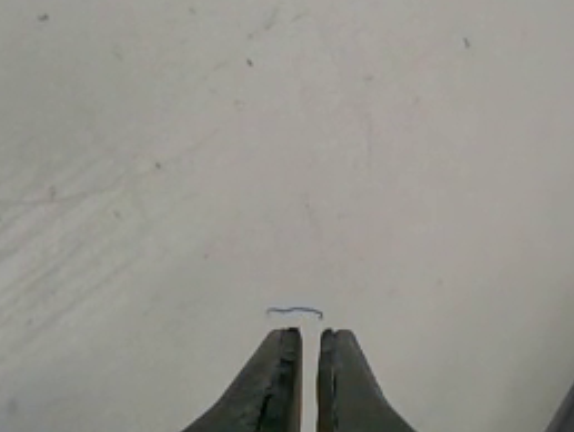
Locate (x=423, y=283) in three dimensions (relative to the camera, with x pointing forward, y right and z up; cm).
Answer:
(31.6, 5.1, -2.5)

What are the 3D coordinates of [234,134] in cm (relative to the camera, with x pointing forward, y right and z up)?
(25.9, -1.5, 2.4)

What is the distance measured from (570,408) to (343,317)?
154 millimetres

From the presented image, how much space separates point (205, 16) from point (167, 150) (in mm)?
41

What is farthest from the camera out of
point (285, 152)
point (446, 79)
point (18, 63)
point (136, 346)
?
point (446, 79)

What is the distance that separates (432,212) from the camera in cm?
32.0

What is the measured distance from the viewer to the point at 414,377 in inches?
12.29

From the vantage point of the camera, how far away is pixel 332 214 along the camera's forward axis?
0.28 metres

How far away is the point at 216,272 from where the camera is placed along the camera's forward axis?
0.25 metres

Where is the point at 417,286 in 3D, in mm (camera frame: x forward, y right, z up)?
(314, 48, -25)

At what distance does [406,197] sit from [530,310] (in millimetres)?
94

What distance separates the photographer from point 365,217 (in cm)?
29.6

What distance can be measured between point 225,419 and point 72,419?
0.431 ft

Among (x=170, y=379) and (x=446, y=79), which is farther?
(x=446, y=79)

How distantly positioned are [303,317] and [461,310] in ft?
0.28

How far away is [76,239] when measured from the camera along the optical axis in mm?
225

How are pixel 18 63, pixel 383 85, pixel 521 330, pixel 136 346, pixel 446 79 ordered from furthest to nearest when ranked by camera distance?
pixel 521 330 → pixel 446 79 → pixel 383 85 → pixel 136 346 → pixel 18 63

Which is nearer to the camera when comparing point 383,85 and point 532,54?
point 383,85

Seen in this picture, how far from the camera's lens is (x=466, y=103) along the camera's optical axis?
336 mm

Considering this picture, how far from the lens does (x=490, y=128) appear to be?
348mm

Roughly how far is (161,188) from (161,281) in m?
0.03

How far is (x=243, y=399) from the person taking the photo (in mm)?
109

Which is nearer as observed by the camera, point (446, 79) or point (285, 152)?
point (285, 152)
